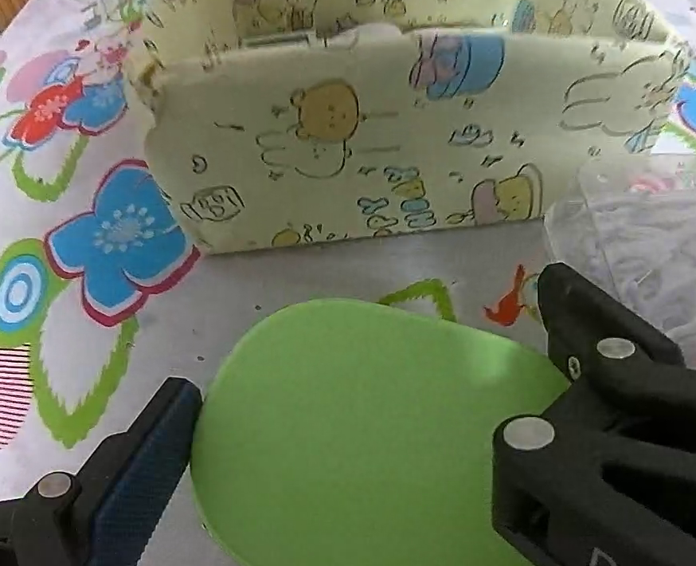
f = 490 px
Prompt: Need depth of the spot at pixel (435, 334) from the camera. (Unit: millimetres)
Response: Approximately 112 millimetres.

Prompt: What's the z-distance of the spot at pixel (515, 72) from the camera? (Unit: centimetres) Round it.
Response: Depth: 13 centimetres.

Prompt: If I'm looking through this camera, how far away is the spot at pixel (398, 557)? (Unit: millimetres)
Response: The camera is 92 millimetres from the spot at pixel (398, 557).

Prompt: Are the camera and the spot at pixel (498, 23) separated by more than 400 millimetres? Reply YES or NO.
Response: NO

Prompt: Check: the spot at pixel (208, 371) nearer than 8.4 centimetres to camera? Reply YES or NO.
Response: NO

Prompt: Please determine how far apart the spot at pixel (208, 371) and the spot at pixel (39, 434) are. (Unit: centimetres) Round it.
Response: ~8 centimetres

